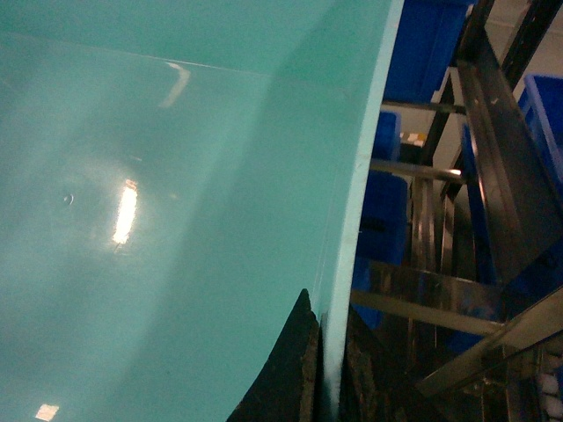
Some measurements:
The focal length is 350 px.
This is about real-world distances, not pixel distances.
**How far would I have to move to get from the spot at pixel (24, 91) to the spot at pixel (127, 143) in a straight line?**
Approximately 83 millimeters.

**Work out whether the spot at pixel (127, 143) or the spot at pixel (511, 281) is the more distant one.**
The more distant is the spot at pixel (511, 281).

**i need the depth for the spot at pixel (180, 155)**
The depth is 210 millimeters.

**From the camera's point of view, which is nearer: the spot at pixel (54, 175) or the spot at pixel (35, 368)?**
Pretty sure it's the spot at pixel (35, 368).

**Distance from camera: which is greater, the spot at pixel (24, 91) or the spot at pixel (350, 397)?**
The spot at pixel (24, 91) lies farther out.

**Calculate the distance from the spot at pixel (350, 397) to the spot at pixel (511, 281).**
My estimate is 369 millimeters.

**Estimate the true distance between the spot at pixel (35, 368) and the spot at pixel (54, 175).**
Roughly 106 millimeters.

